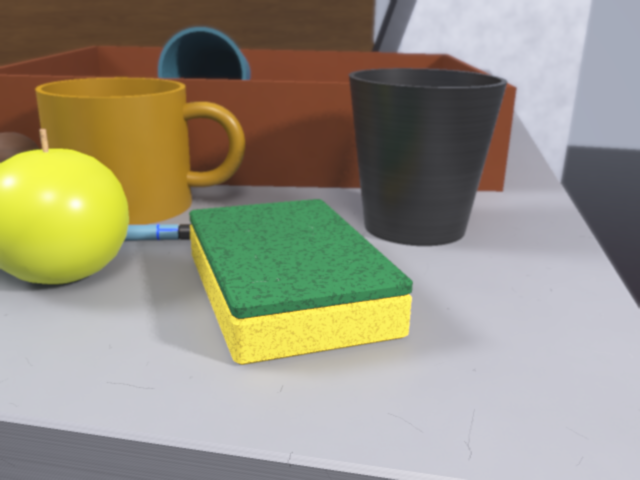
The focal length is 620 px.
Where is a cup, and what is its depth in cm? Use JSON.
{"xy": [422, 149], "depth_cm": 32.4}
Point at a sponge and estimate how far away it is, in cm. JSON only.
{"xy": [295, 280], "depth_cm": 24.6}
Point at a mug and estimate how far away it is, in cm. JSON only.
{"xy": [137, 138], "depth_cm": 35.6}
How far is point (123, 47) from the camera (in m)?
0.665
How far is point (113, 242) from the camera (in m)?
0.289
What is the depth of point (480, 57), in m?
1.619
